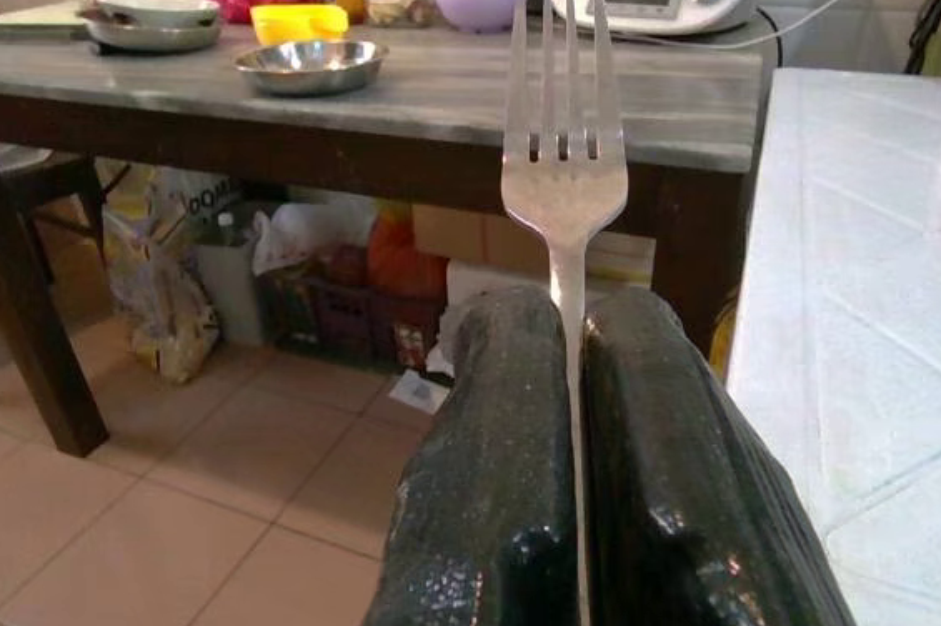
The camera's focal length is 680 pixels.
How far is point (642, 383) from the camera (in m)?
0.069
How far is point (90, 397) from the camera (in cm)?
120.8
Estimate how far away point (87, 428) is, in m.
1.218
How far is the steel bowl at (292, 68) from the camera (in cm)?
64.6
